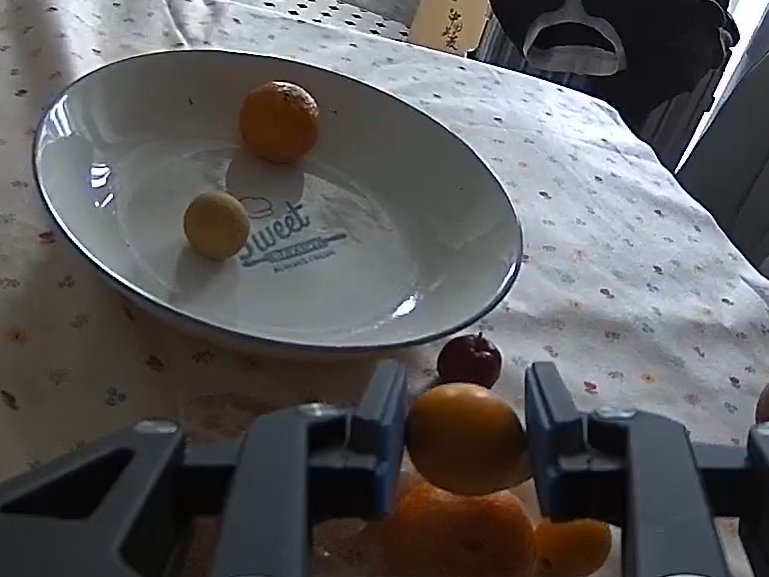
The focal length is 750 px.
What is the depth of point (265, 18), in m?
0.512
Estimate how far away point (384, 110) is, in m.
0.377
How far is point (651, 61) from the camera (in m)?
1.230
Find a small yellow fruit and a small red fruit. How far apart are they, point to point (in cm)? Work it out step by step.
Small yellow fruit: pixel (216, 223), depth ~ 27.3 cm
Small red fruit: pixel (468, 361), depth ~ 27.1 cm
Difference across the image ~ 10.9 cm
Depth difference = 27.3 - 27.1 = 0.2 cm
Distance = sqrt(difference across the image**2 + depth difference**2) = sqrt(10.9**2 + 0.2**2) = 10.9 cm
